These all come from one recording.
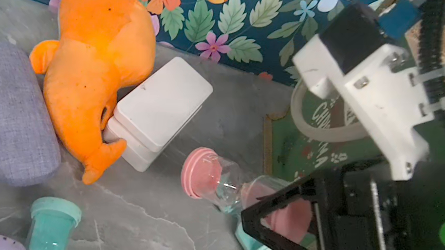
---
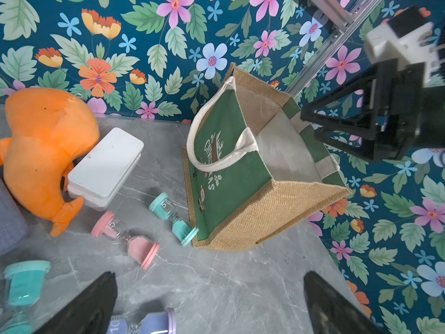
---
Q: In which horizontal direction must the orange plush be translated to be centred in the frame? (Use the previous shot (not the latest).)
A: Right.
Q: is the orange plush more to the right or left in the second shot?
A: Left.
